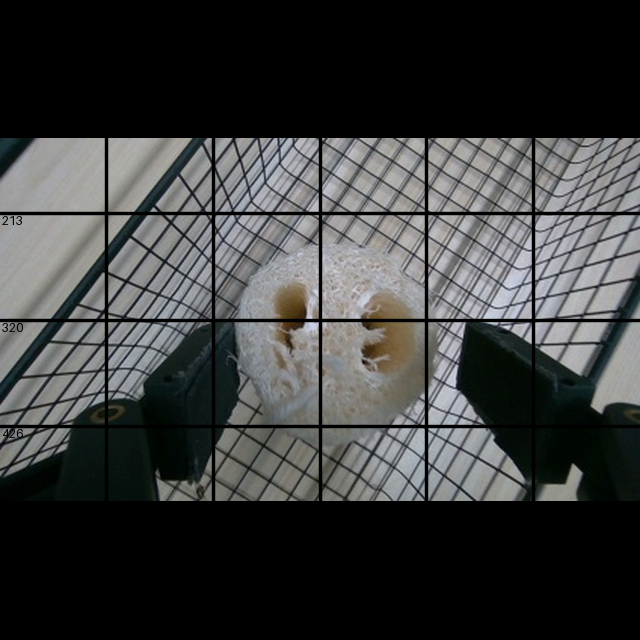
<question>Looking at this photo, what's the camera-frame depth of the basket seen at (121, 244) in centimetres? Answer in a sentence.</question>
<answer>The range from the camera to the basket seen at (121, 244) is 10.1 cm.</answer>
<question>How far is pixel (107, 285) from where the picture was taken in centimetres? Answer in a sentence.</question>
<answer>From where the picture was taken, pixel (107, 285) is about 17.0 cm away.</answer>
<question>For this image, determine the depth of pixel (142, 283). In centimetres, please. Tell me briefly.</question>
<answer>Measured from the camera, pixel (142, 283) is 17.1 cm away.</answer>
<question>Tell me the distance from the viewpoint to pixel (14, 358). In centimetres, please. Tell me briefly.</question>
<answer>Pixel (14, 358) sits 16.4 cm from the camera.</answer>
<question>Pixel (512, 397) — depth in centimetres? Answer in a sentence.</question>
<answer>From the look of it, pixel (512, 397) is 7.7 cm from the camera.</answer>
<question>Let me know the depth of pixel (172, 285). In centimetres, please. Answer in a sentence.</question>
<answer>The distance from the camera to pixel (172, 285) comes out to 17.2 cm.</answer>
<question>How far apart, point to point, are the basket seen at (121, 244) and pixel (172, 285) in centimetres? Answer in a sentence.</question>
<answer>The distance of the basket seen at (121, 244) from pixel (172, 285) is about 7.3 cm.</answer>
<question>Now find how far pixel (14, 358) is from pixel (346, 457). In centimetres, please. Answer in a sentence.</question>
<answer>Pixel (14, 358) lies at a distance from pixel (346, 457) of about 17.6 cm.</answer>
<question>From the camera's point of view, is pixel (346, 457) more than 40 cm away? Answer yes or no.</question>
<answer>No.</answer>
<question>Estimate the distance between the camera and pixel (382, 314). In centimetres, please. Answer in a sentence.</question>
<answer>In this image, the depth of pixel (382, 314) is roughly 10.0 cm.</answer>
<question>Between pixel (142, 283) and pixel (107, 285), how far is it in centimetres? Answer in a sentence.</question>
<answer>The actual distance between pixel (107, 285) and pixel (142, 283) is close to 1.8 cm.</answer>
